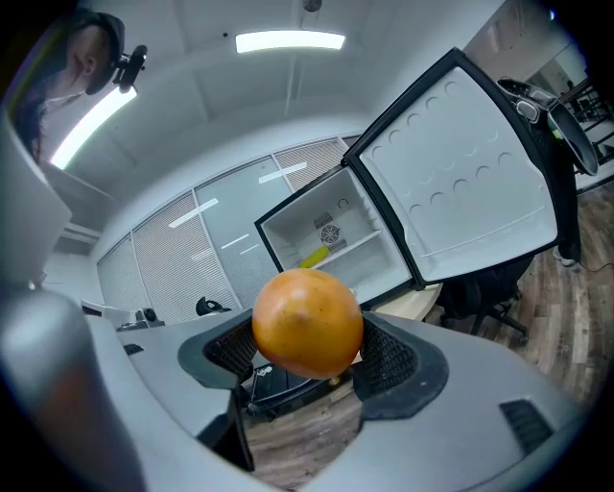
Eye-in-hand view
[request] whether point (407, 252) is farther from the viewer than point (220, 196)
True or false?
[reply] false
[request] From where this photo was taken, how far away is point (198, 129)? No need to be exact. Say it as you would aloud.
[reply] one hundred fifty-eight centimetres
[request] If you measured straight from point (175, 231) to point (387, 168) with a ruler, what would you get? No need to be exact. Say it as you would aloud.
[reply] one hundred ninety-nine centimetres
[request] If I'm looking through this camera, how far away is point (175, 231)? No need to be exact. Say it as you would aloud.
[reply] one hundred thirty-one centimetres
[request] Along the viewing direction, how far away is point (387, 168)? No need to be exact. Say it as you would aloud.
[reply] thirty-two centimetres
